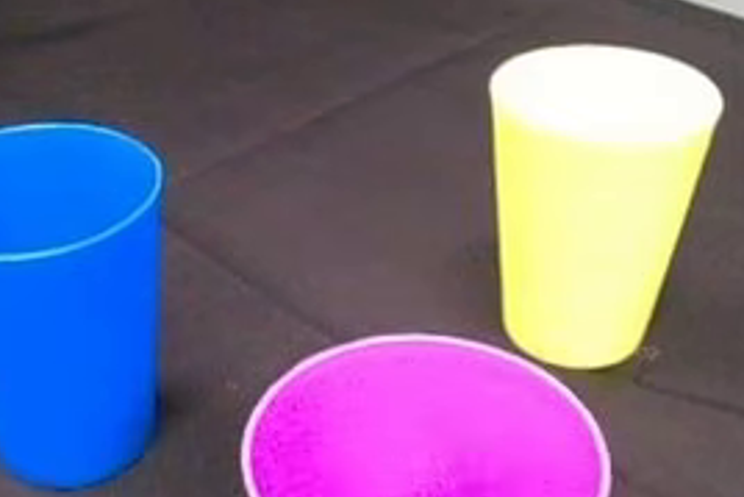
Please work out how wide the yellow-green cup located at [573, 290] is.
Options: 5.3 centimeters | 9.3 centimeters
5.3 centimeters
Compute the real length of the yellow-green cup located at [573, 290].
Options: 13.9 centimeters | 9.6 centimeters
9.6 centimeters
depth from camera for the yellow-green cup located at [573, 290]
Options: 46.1 centimeters | 21.4 centimeters | 14.6 centimeters | 31.4 centimeters
31.4 centimeters
